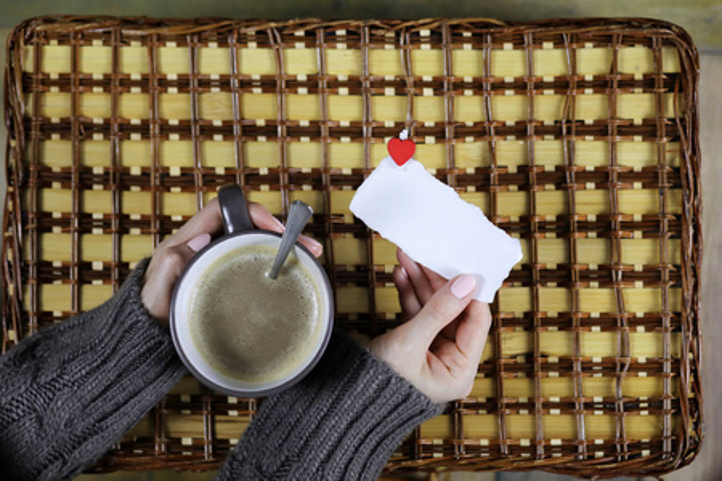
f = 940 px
1. need width of the ceramic coffee cup
A: 291 mm B: 55 mm C: 96 mm D: 167 mm
C
2. Can you measure the small paper card @ (435, 225) to the ceramic coffee cup @ (206, 268)?
A: 94 mm B: 141 mm
B
3. 100 mm wide hole, the small paper card @ (435, 225) pass or not
A: Yes B: No
A
